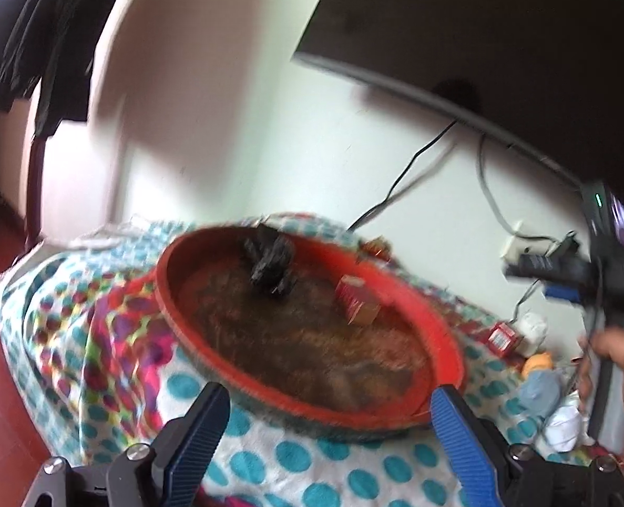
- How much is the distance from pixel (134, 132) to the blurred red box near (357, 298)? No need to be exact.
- 83 cm
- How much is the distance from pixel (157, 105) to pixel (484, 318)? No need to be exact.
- 96 cm
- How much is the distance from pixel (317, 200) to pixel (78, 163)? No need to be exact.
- 93 cm
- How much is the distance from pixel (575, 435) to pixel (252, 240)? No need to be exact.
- 48 cm
